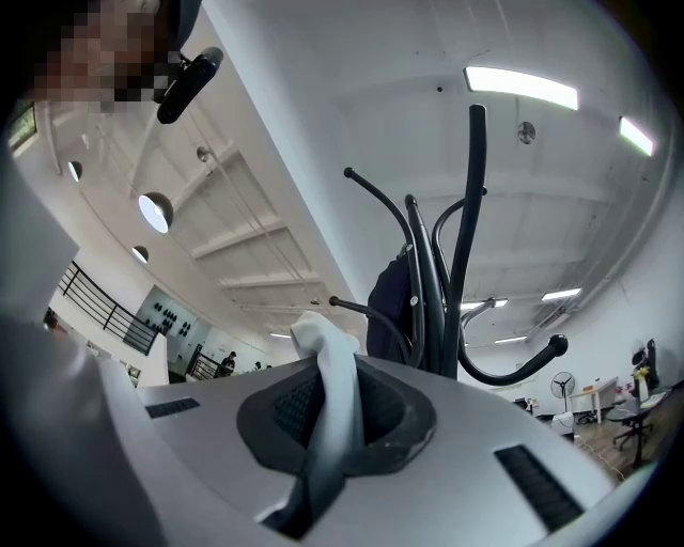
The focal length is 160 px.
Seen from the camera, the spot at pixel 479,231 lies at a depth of 2.2 m.
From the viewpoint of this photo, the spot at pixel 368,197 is 2.3 m away.
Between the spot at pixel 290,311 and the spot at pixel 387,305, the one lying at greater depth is the spot at pixel 290,311.
